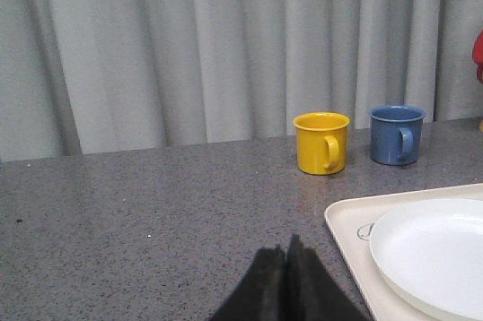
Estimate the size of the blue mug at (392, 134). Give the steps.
Actual size ≈ 6.6 cm
Edges: (371, 134), (420, 135)
Size in pixels = √((420 - 371)² + (135 - 134)²) = 49 px
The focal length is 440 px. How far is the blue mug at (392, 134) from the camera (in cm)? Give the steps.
Distance = focal length × actual size / size in pixels = 440 × 6.6 / 49 = 59.3 cm
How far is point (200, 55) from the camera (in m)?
0.68
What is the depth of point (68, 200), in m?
0.55
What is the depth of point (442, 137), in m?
0.71
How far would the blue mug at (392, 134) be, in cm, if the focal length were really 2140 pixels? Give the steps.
Distance = focal length × actual size / size in pixels = 2140 × 6.6 / 49 = 288.2 cm
